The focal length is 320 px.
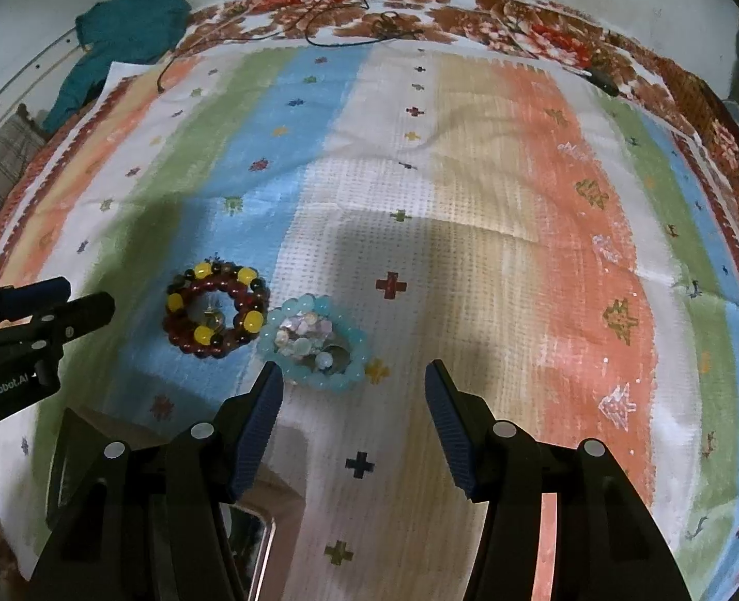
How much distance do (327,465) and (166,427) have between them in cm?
11.7

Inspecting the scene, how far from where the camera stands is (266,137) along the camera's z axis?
29.4 cm

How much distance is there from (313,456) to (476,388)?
10.6cm

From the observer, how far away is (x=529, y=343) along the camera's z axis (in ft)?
0.635

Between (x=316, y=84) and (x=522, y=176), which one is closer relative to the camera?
(x=522, y=176)

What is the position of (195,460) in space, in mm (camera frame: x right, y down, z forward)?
(-42, 39, 62)

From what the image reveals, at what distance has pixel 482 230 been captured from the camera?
0.747ft

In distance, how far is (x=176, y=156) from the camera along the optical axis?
0.964 feet

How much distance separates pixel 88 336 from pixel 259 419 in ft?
0.776

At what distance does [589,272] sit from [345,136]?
0.256 metres

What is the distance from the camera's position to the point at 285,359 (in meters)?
0.188

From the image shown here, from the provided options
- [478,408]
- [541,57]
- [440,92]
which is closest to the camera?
[478,408]

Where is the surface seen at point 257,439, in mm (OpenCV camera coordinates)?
(-34, 42, 86)

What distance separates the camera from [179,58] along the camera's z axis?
17.71 inches

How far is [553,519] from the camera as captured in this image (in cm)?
14.2

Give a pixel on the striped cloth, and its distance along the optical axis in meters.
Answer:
[515,214], 0.235 meters

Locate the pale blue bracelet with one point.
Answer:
[316, 343]

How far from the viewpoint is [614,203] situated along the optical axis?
24.8 centimetres

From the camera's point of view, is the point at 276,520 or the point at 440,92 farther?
the point at 440,92
